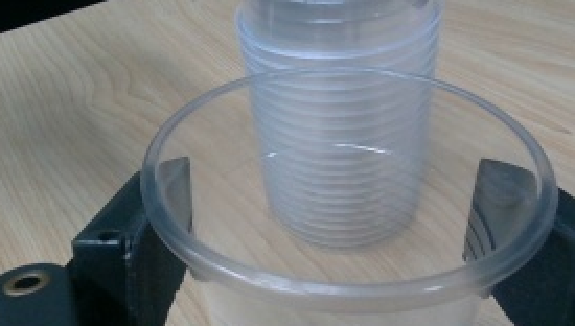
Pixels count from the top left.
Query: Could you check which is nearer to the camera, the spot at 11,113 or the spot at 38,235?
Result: spot at 38,235
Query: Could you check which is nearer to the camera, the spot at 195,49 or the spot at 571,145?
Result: spot at 571,145
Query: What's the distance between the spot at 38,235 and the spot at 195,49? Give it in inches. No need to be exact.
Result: 8
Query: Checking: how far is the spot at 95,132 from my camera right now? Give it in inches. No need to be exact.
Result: 11
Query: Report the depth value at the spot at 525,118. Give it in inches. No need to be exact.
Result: 10
